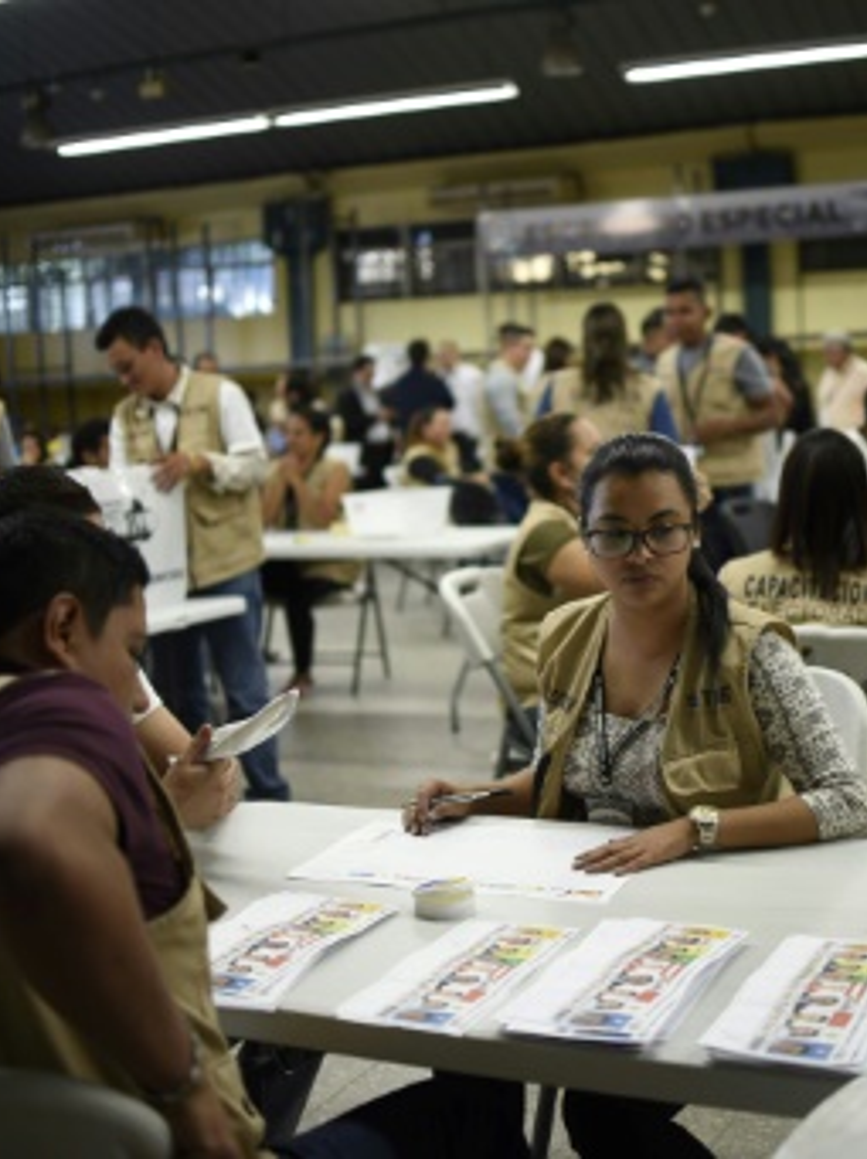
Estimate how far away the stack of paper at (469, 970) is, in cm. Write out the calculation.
Edges: (337, 1015), (573, 931)
True size ≈ 27.6 cm
Apparent size = sqrt((573 - 337)^2 + (1015 - 931)^2) = 251 px
Focal length ≈ 1660 px
Depth = focal length * true size / apparent size = 1660 * 27.6 / 251 = 182.5 cm
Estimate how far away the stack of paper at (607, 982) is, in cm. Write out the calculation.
Edges: (502, 1029), (743, 934)
True size ≈ 27.6 cm
Apparent size = sqrt((743 - 502)^2 + (1029 - 934)^2) = 259 px
Depth = focal length * true size / apparent size = 1660 * 27.6 / 259 = 176.9 cm
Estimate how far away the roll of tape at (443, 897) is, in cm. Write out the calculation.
Edges: (412, 899), (475, 899)
True size ≈ 7.9 cm
Apparent size = 475 - 412 = 63 px
Depth = focal length * true size / apparent size = 1660 * 7.9 / 63 = 208.2 cm
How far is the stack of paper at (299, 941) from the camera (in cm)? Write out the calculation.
Edges: (217, 1005), (352, 899)
True size ≈ 20.5 cm
Apparent size = sqrt((352 - 217)^2 + (1005 - 899)^2) = 172 px
Depth = focal length * true size / apparent size = 1660 * 20.5 / 172 = 197.8 cm
